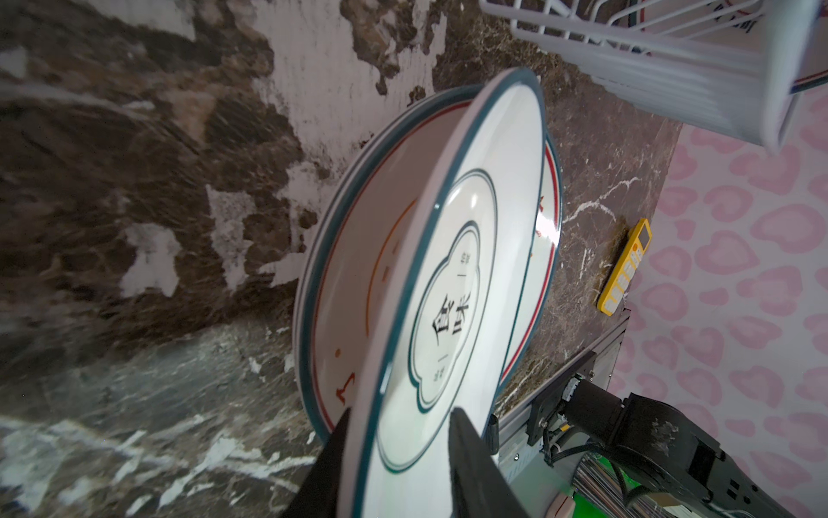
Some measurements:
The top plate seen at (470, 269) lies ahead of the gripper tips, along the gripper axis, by 55 millimetres.
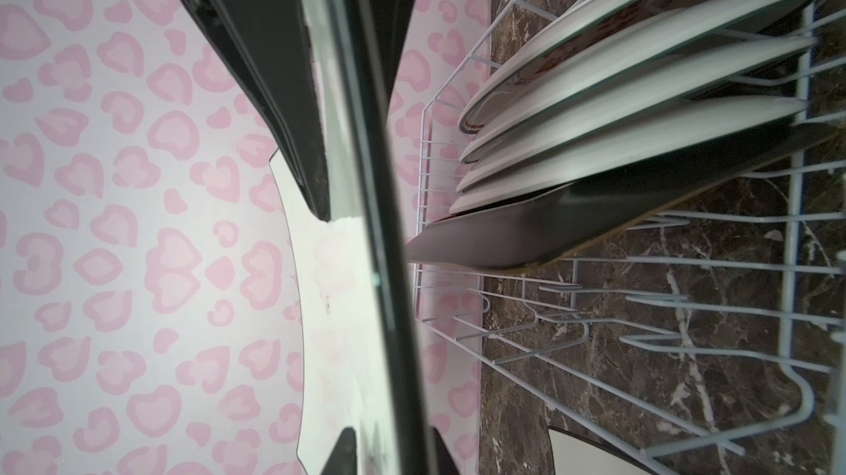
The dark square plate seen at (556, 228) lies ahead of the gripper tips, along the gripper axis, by 62 millimetres.
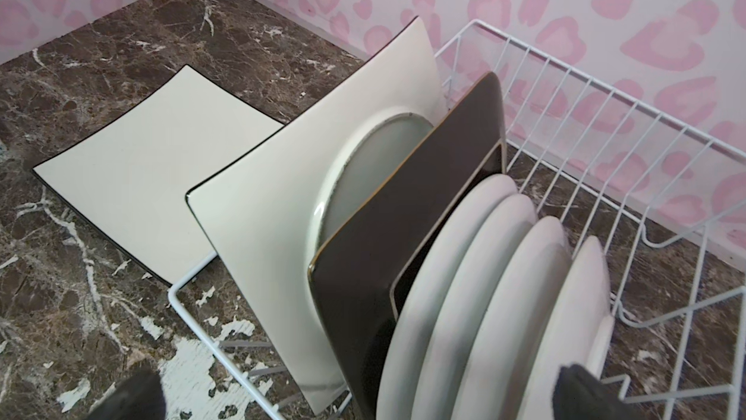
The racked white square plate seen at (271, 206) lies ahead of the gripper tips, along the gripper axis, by 119 millimetres.
